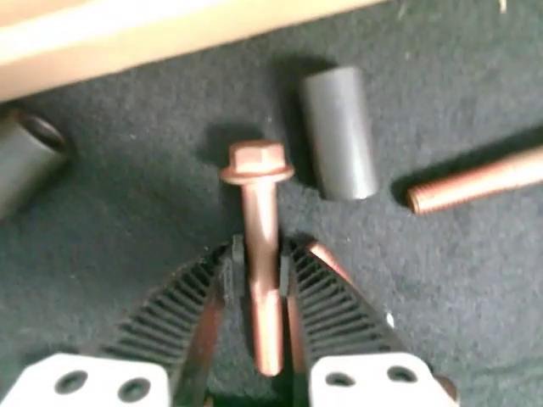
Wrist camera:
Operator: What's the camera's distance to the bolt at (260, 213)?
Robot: 11.4 centimetres.
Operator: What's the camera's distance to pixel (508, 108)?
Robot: 11.2 centimetres.
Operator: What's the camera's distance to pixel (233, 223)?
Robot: 12.2 centimetres.
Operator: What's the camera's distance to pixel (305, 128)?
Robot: 11.6 centimetres.
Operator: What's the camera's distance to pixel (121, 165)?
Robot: 11.7 centimetres.
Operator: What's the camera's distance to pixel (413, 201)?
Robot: 11.5 centimetres.
